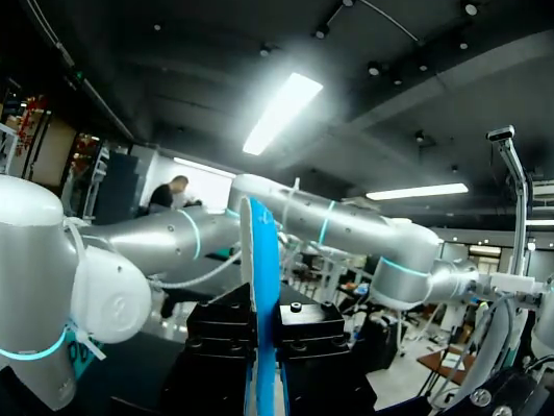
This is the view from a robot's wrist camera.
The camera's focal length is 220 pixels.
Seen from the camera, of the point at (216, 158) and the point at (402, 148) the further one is the point at (216, 158).
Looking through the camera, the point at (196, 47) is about 2.0 m away.
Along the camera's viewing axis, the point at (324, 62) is 2.0 m out.
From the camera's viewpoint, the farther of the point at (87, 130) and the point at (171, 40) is the point at (87, 130).
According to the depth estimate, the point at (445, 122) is 2.1 m from the camera.
